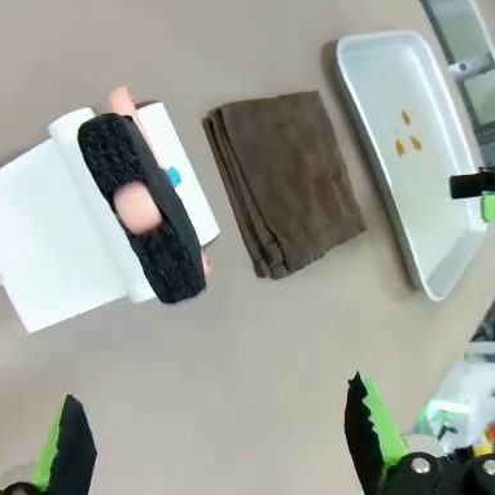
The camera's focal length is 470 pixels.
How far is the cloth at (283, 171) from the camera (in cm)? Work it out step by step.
Real span ≈ 16.7 cm
Endpoints: (258, 100), (314, 260)
Apparent span = √((314 − 258)² + (260 − 100)²) = 170 px
Distance = focal length × real span ÷ apparent span = 470 × 16.7 ÷ 170 = 46.2 cm
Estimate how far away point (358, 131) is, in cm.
54.0
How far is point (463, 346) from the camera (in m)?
0.685
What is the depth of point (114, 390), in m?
0.333
